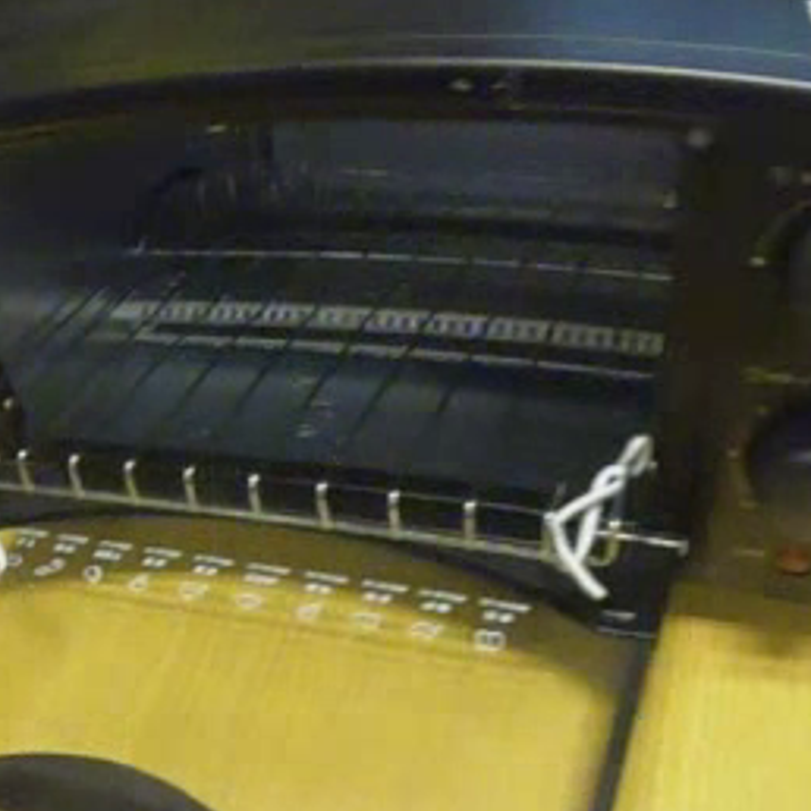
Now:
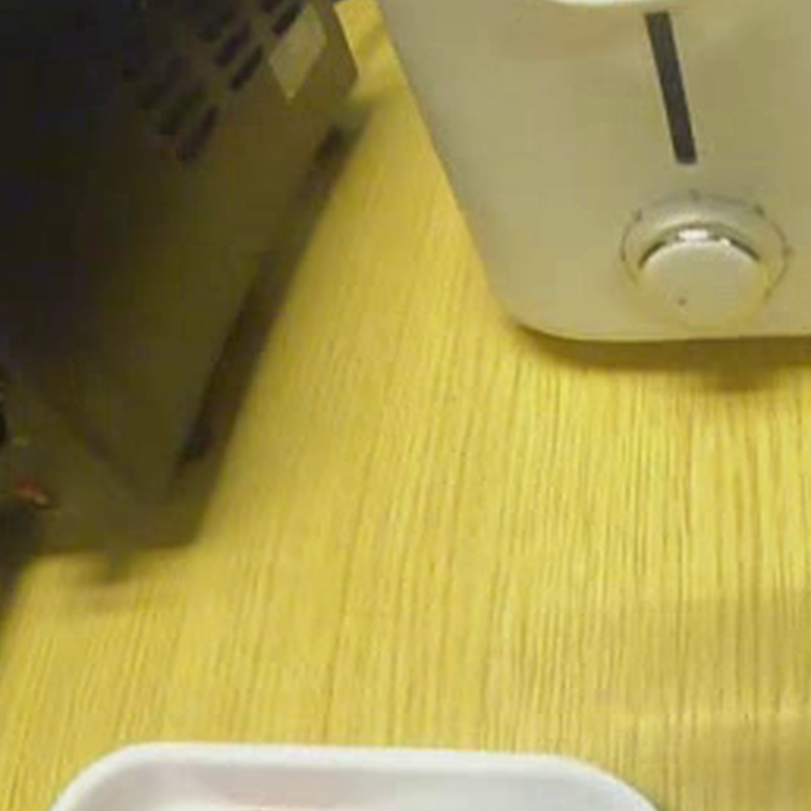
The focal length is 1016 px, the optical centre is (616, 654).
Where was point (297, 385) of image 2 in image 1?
out of view
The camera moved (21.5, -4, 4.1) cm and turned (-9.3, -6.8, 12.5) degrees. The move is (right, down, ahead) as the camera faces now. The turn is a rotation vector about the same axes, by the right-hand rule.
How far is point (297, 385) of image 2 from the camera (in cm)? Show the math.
Match in image 1: out of view, so can't triangulate
Depth ≈ 26.6 cm
